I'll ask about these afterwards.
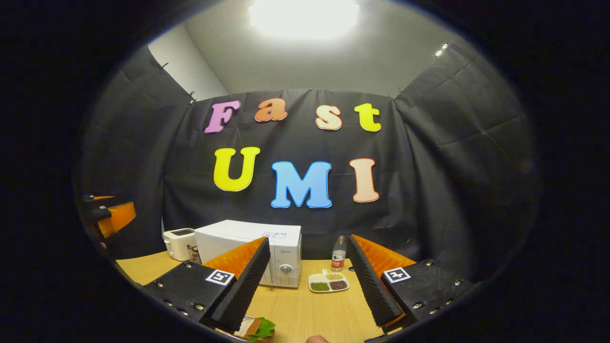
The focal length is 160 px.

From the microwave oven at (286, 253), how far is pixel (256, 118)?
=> 962 mm
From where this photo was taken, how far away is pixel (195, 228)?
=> 797 mm
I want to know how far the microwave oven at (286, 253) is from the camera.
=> 441 mm
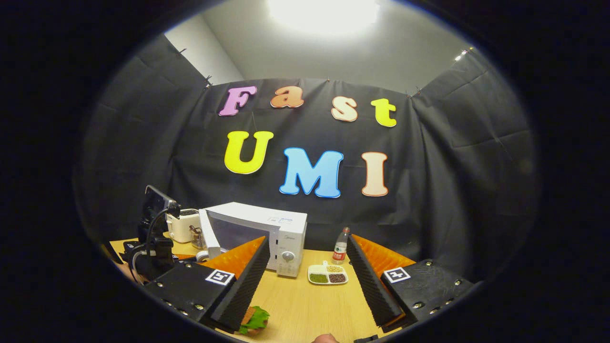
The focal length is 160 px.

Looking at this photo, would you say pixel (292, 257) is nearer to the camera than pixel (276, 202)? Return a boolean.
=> true
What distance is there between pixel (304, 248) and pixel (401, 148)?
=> 945 mm
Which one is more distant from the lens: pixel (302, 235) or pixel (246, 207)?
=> pixel (246, 207)
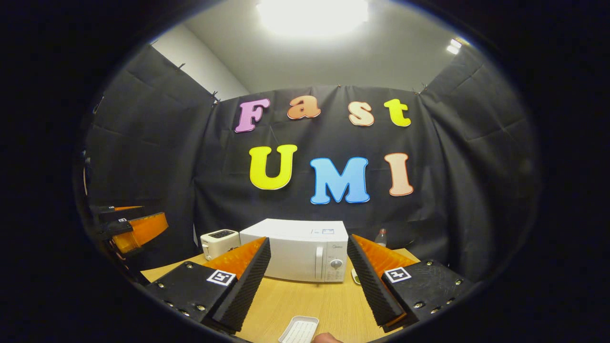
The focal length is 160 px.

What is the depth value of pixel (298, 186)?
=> 891 mm
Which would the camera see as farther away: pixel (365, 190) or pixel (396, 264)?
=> pixel (365, 190)
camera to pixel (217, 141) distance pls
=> 1056 mm
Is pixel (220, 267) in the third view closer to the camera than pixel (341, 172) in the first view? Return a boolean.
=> true
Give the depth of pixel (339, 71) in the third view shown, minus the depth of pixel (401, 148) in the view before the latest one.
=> 999 mm
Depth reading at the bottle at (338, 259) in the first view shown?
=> 582 mm
